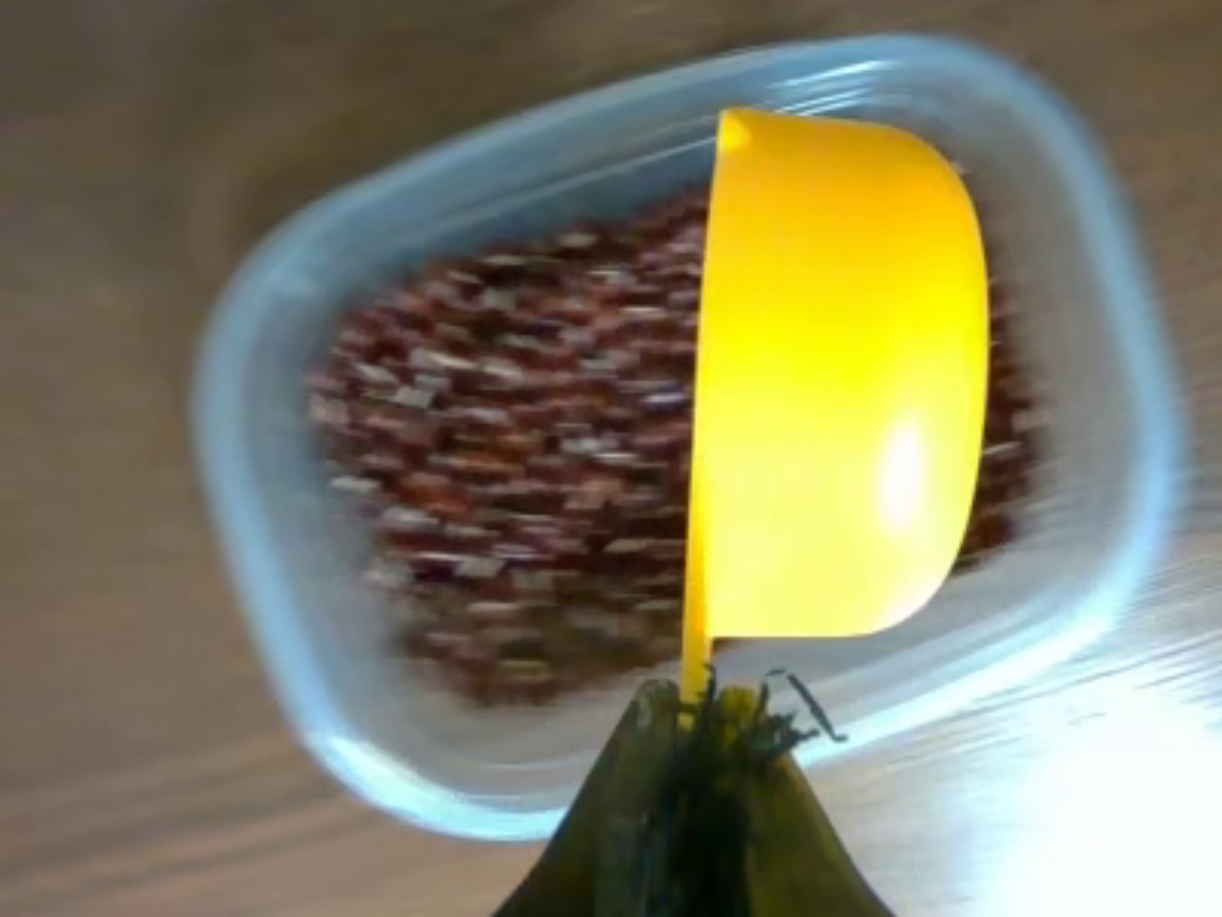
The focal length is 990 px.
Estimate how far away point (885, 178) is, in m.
0.103
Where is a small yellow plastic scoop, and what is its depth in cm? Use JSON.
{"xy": [842, 345], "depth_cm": 9.3}
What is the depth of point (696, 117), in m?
0.170
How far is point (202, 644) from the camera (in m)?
0.232
